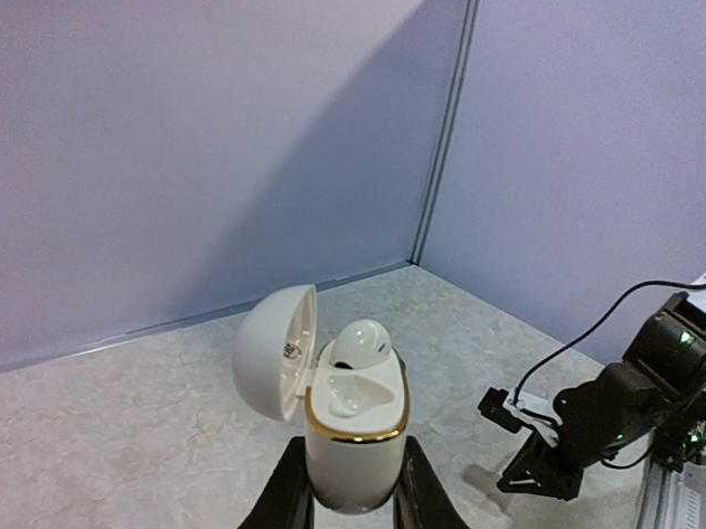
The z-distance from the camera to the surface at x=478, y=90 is 87 cm.
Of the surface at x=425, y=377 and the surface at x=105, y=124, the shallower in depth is the surface at x=105, y=124.
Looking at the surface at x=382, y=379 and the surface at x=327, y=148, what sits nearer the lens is the surface at x=382, y=379.
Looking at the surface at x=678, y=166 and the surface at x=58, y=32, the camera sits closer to the surface at x=58, y=32.
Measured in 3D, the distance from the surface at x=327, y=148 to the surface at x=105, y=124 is 41 cm.
